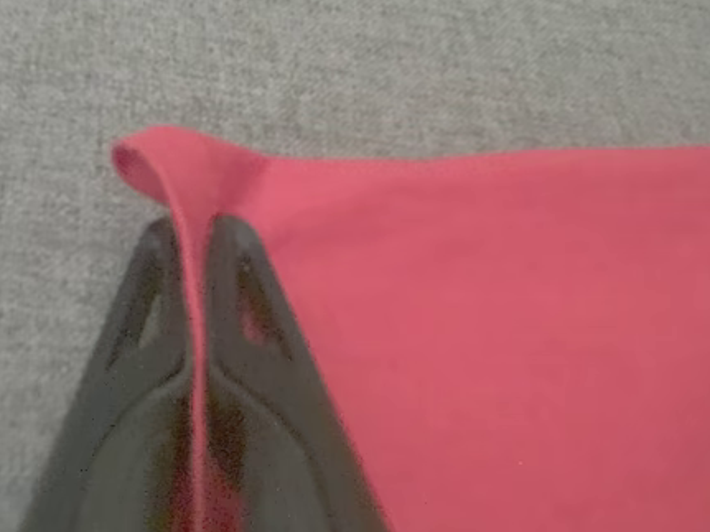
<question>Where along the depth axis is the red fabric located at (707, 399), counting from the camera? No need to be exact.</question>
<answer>Roughly 12 centimetres from the viewpoint.</answer>
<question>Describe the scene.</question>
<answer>A dark two-fingered gripper is pinching a pinkish-red cloth near one of its corners. The cloth spreads out to the right over a grey, woven-looking surface.</answer>
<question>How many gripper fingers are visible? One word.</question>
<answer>Two</answer>
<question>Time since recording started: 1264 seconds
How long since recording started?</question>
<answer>It has been 1264 seconds since recording started.</answer>
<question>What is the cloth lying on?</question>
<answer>The cloth is lying on a grey, woven-looking surface.</answer>
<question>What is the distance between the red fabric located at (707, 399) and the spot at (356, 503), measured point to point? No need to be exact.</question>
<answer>It comes to 7 centimetres.</answer>
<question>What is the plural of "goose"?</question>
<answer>The plural of "goose" is "geese".</answer>
